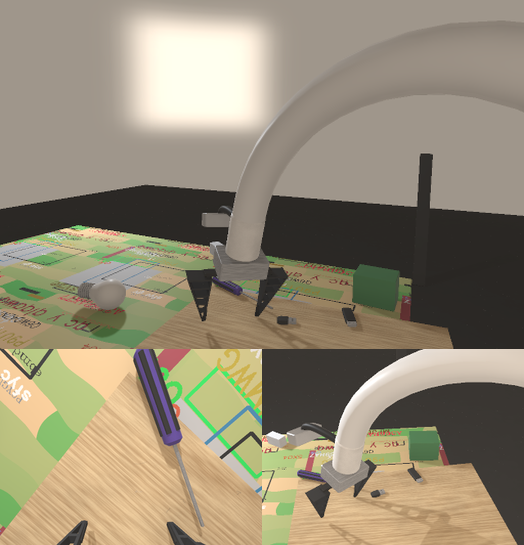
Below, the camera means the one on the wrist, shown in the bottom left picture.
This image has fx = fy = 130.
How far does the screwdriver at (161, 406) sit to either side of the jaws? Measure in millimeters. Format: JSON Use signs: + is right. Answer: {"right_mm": 25}
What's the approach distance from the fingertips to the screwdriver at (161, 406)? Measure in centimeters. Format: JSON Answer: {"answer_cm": 1.2}
